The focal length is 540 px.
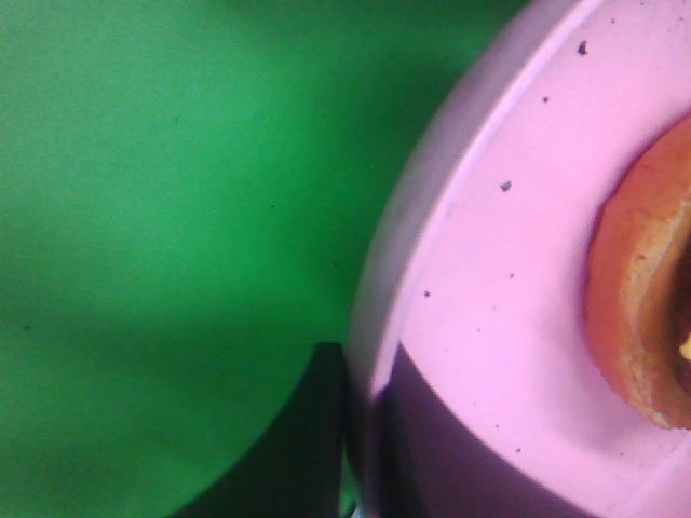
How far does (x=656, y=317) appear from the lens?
0.140 meters

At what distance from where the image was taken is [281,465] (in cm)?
7.0

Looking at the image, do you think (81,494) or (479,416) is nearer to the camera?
(479,416)

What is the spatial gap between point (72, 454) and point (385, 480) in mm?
181

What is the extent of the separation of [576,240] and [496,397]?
45 mm

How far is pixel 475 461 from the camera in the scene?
0.075 m

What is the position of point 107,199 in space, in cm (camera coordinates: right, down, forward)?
(-8.1, -1.4, 18.5)

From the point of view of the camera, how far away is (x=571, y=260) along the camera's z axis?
0.463 feet

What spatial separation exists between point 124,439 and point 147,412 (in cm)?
1.3

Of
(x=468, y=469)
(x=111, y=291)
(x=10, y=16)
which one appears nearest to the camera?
(x=468, y=469)

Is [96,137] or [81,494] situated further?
[81,494]

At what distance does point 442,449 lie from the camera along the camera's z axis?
0.077m

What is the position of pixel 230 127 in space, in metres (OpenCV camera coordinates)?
(-0.042, -0.041, 0.199)

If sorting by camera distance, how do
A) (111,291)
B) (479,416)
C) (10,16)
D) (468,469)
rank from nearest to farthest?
(468,469) → (479,416) → (10,16) → (111,291)

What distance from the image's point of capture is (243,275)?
218 millimetres

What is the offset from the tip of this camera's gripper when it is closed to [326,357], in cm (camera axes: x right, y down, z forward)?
(-0.4, -0.8, -1.4)

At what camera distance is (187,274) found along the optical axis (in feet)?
0.676

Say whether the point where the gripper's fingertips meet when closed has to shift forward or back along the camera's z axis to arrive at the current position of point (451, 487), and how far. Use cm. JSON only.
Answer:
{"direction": "back", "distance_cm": 5.3}

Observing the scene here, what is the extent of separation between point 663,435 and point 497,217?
98 mm

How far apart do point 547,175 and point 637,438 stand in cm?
9.1

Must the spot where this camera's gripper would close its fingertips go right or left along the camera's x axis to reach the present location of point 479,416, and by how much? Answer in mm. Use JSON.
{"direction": "right", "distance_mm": 33}

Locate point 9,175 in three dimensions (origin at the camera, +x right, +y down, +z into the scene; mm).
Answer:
(-105, -20, 169)

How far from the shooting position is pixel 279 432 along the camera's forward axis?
0.080 meters

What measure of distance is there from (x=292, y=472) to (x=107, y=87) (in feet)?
0.491

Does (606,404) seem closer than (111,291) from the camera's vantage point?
Yes

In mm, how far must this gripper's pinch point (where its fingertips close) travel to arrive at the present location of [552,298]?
60

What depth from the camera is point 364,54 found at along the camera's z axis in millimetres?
217
